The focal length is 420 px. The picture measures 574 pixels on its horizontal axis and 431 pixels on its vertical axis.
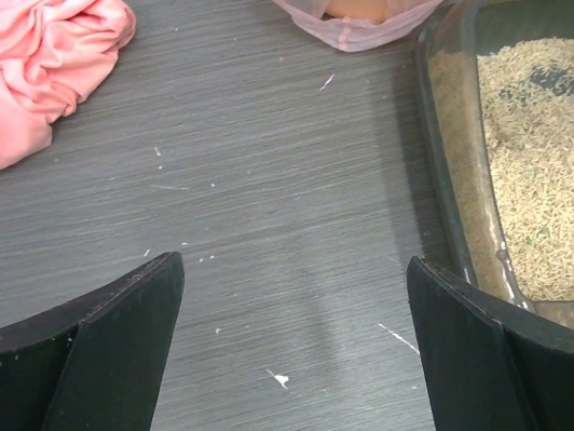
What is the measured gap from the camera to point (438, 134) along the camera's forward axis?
1.138 feet

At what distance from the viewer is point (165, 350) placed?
0.134 metres

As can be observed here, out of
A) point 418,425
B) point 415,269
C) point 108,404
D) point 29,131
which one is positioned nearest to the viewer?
point 108,404

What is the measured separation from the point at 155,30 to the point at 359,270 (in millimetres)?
333

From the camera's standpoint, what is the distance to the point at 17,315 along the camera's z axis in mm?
380

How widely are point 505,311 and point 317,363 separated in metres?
0.289

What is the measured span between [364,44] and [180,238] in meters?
0.268

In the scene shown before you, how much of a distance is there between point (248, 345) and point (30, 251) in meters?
0.221

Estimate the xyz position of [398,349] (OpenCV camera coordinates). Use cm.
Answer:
(9.7, 11.6, 36.2)

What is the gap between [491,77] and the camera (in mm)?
426

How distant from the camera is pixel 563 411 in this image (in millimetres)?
62

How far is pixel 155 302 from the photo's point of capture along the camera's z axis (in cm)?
12.4

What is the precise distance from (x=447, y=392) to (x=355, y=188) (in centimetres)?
30.4

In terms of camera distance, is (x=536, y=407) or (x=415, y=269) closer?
(x=536, y=407)

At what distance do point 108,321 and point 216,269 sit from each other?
29.5 cm

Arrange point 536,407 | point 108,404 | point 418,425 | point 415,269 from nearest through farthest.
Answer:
point 536,407 < point 108,404 < point 415,269 < point 418,425

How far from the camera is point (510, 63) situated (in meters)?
0.430

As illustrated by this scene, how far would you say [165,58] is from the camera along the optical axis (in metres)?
0.448

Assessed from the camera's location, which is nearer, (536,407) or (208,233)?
(536,407)

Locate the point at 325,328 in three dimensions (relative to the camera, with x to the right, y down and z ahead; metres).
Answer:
(0.034, 0.099, 0.369)

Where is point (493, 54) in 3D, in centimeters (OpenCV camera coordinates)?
(21.7, -16.9, 43.4)

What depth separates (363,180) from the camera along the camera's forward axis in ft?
1.329

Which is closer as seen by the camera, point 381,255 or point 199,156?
point 381,255
